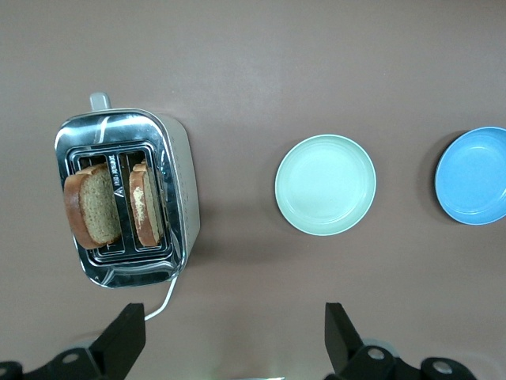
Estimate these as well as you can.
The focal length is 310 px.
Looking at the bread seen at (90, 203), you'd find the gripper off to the right in this shot.
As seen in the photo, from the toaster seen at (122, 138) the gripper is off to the right.
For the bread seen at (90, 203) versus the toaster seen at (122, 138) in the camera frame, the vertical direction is down.
